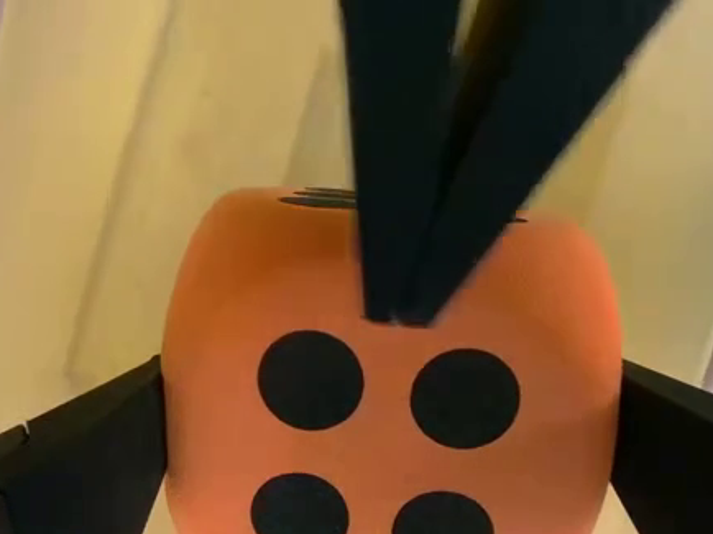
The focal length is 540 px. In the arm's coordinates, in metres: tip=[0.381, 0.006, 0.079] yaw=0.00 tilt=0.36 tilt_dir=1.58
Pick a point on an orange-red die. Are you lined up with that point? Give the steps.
Orange-red die: pixel (390, 451)
Where the gripper would land: (389, 387)
Offset right in the picture ~ -0.002 m
Offset up in the picture ~ -0.008 m
Picture right, in the arm's axes = (cos(yaw), sin(yaw)) = (cos(0.00), sin(0.00)) = (1.000, 0.000)
Picture up, in the arm's axes = (-sin(yaw), cos(yaw)) = (0.000, 1.000)
Move = offset right * picture right + offset up * picture up = -0.002 * (1.000, 0.000) + (-0.008) * (0.000, 1.000) = (-0.002, -0.008) m
Target = tip + move = (0.381, 0.006) + (-0.002, -0.008) = (0.379, -0.002) m
Length of the move = sqrt((-0.002)**2 + (-0.008)**2) = 0.008 m
Lined up (within 0.02 m)? 0.008 < 0.02, so yes
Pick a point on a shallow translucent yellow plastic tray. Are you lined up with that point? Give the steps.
Shallow translucent yellow plastic tray: pixel (165, 101)
Where the gripper would land: (389, 387)
Offset right in the picture ~ -0.072 m
Offset up in the picture ~ 0.087 m
Picture right, in the arm's axes = (cos(yaw), sin(yaw)) = (cos(0.00), sin(0.00)) = (1.000, 0.000)
Picture up, in the arm's axes = (-sin(yaw), cos(yaw)) = (0.000, 1.000)
Move = offset right * picture right + offset up * picture up = -0.072 * (1.000, 0.000) + 0.087 * (0.000, 1.000) = (-0.072, 0.087) m
Target = tip + move = (0.381, 0.006) + (-0.072, 0.087) = (0.309, 0.093) m
Length of the move = sqrt((-0.072)**2 + 0.087**2) = 0.113 m
Lined up (within 0.02 m)? 0.113 >= 0.02, so no
